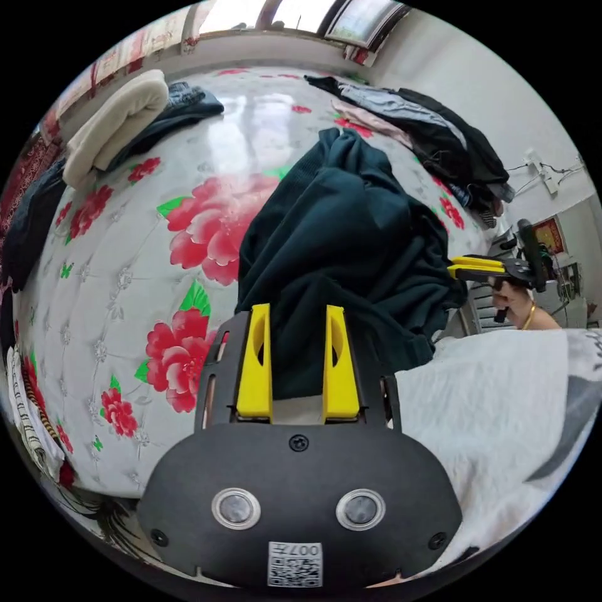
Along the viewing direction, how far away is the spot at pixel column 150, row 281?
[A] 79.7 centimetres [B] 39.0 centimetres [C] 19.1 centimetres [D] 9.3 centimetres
C

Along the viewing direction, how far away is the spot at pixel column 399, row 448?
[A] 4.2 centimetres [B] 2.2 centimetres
A

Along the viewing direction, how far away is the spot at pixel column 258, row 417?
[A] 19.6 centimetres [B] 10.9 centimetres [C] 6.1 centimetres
C

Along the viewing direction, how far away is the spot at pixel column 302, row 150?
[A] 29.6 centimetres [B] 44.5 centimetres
A

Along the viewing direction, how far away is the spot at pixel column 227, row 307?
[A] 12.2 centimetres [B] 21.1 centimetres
B

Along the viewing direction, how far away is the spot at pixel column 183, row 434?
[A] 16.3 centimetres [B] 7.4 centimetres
A

